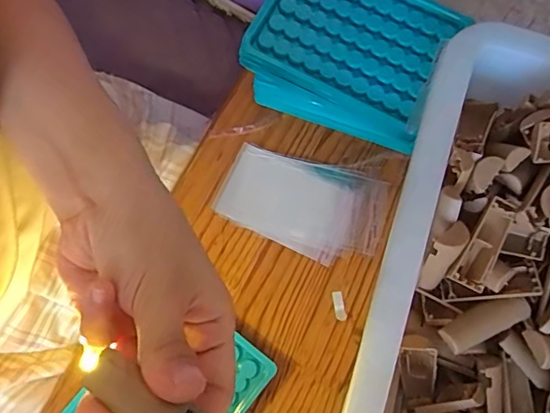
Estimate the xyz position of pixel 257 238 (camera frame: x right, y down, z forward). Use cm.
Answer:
(-1.4, 2.4, 37.6)

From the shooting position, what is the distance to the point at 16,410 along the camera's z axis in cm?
34.8

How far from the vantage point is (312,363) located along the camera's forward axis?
0.360 m

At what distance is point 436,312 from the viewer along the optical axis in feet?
0.961

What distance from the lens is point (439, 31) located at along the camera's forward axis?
1.107ft

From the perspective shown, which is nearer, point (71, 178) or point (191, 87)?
point (71, 178)

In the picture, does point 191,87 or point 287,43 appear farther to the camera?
point 191,87

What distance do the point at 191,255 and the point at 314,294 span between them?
0.580 ft

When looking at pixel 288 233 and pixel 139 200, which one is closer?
pixel 139 200

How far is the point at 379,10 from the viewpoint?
341 mm

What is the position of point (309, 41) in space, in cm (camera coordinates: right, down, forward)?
(2.3, -11.0, 33.4)

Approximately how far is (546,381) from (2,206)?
334mm

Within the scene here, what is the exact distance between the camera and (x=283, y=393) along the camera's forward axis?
357 millimetres

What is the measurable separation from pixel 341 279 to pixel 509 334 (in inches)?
4.73

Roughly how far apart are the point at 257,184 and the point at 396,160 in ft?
0.362

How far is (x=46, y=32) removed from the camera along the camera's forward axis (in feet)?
0.872

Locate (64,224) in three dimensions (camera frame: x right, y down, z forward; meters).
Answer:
(-0.094, 0.008, 0.216)

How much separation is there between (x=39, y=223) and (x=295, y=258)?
0.181 m

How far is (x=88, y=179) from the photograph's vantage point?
21.7 centimetres

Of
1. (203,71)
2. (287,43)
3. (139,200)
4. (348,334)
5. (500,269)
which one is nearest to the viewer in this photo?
(139,200)

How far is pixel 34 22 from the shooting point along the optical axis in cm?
26.6

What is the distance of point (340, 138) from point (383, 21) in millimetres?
94

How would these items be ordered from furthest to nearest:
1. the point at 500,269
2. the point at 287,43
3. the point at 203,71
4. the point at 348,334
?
the point at 203,71 → the point at 348,334 → the point at 287,43 → the point at 500,269
